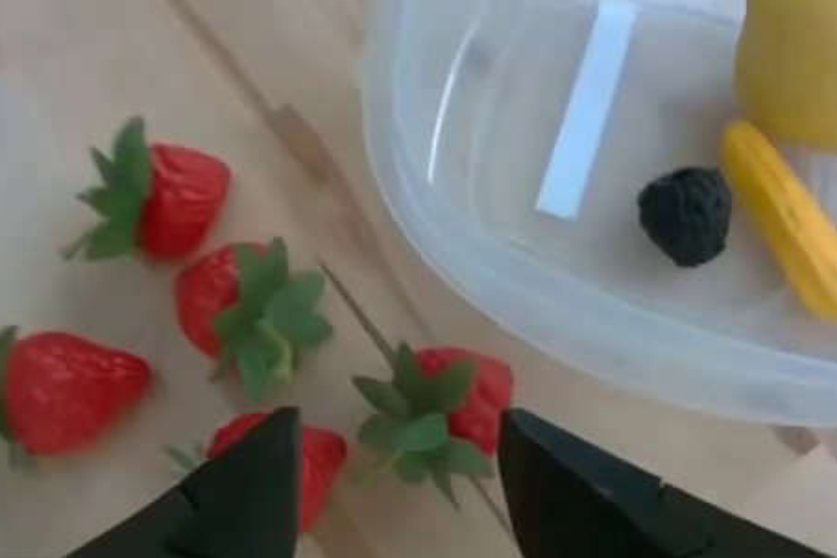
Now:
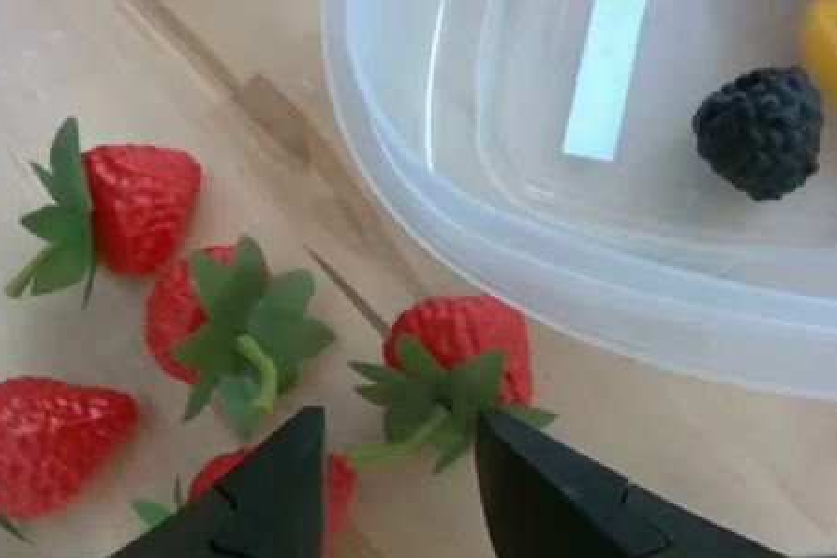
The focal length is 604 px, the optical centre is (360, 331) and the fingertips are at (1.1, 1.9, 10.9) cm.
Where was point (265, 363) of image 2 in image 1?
[281, 343]
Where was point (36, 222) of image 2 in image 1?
[93, 200]
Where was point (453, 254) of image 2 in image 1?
[454, 275]
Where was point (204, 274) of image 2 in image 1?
[244, 263]
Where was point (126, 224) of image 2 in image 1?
[172, 212]
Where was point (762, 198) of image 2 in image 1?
[683, 265]
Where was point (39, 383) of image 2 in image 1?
[73, 339]
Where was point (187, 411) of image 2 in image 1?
[213, 373]
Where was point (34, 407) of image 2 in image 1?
[70, 358]
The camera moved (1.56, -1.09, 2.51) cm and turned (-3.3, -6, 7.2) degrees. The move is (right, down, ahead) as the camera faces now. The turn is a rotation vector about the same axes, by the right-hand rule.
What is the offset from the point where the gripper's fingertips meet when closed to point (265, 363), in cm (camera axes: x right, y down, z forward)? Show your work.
Match in image 1: (281, 343)
Lens distortion: small
With the camera's turn undone = (281, 343) rotated by (3.3, 6, -7.2) degrees = (344, 314)
Shift in x = 344 - 265 = 79 px
Pixels from centre = 344 - 360 = -16 px
Depth = (focal length · move right - pixels from centre · move ahead) / shift = (604 · 1.56 - (-16) · 2.51) / 79 = (942.24 - (-40.16)) / 79 = 982.4 / 79 = 12.4 cm
Right of the camera = (x - centre x) · depth / focal length = (265 - 360) · 12.4 / 604 = -2.0 cm
Down from the camera = (y - centre y) · depth / focal length = (363 - 331) · 12.4 / 604 = 0.7 cm
Offset = (right, down, depth) - fingertips = (-2.0, 0.7, 12.4) - (1.1, 1.9, 10.9) = (-3.1, -1.2, 1.5) cm
Would closing now pinch that exact spot? no
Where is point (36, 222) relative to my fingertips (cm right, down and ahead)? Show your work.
Match in image 1: (93, 200)
Lens distortion: small
With the camera's turn undone = (93, 200) rotated by (3.3, 6, -7.2) degrees = (147, 199)
Shift in x = 147 - 36 = 111 px
Pixels from centre = 147 - 360 = -213 px
Depth = (focal length · move right - pixels from centre · move ahead) / shift = (604 · 1.56 - (-213) · 2.51) / 111 = (942.24 - (-534.63)) / 111 = 1476.87 / 111 = 13.3 cm
Right of the camera = (x - centre x) · depth / focal length = (36 - 360) · 13.3 / 604 = -7.1 cm
Down from the camera = (y - centre y) · depth / focal length = (222 - 331) · 13.3 / 604 = -2.4 cm
Offset = (right, down, depth) - fingertips = (-7.1, -2.4, 13.3) - (1.1, 1.9, 10.9) = (-8.2, -4.3, 2.4) cm
Would closing now pinch that exact spot? no
